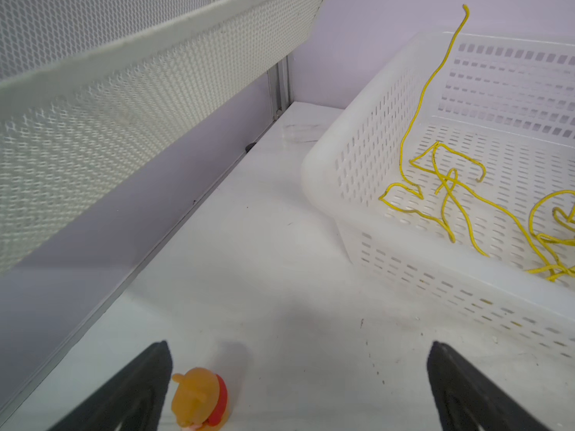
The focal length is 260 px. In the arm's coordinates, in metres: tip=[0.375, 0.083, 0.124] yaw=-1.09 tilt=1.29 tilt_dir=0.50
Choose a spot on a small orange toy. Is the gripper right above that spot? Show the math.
Small orange toy: pixel (200, 405)
Where the gripper would land: (308, 426)
Offset right in the picture ≈ -0.059 m
Offset up in the picture ≈ 0.005 m
Picture right, in the arm's axes = (cos(yaw), sin(yaw)) = (cos(-1.09), sin(-1.09)) = (0.462, -0.887)
Picture up, in the arm's axes = (-sin(yaw), cos(yaw)) = (0.887, 0.462)
Move = offset right * picture right + offset up * picture up = -0.059 * (0.462, -0.887) + 0.005 * (0.887, 0.462) = (-0.023, 0.055) m
Target = tip + move = (0.375, 0.083) + (-0.023, 0.055) = (0.352, 0.138) m
Length of the move = sqrt((-0.023)^2 + 0.055^2) = 0.060 m
Lined up (within 0.02 m)? 0.060 >= 0.02, so no
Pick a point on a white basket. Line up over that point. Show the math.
White basket: pixel (564, 113)
Where the gripper would land: (308, 426)
Offset right in the picture ≈ 0.318 m
Offset up in the picture ≈ 0.264 m
Picture right, in the arm's axes = (cos(yaw), sin(yaw)) = (cos(-1.09), sin(-1.09)) = (0.462, -0.887)
Picture up, in the arm's axes = (-sin(yaw), cos(yaw)) = (0.887, 0.462)
Move = offset right * picture right + offset up * picture up = 0.318 * (0.462, -0.887) + 0.264 * (0.887, 0.462) = (0.381, -0.160) m
Target = tip + move = (0.375, 0.083) + (0.381, -0.160) = (0.756, -0.077) m
Length of the move = sqrt(0.381^2 + (-0.160)^2) = 0.413 m
Lined up before the move (within 0.02 m)? 0.413 >= 0.02, so no
